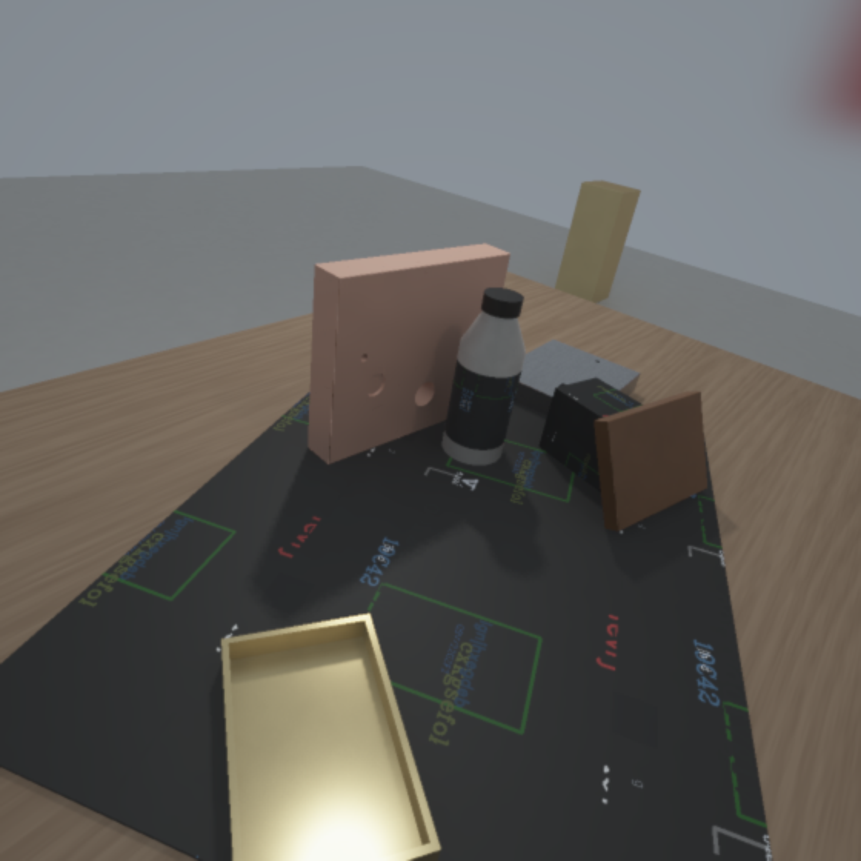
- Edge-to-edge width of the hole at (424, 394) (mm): 23
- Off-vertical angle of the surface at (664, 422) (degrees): 28
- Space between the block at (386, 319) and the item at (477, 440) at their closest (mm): 18
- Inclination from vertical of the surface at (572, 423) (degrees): 0
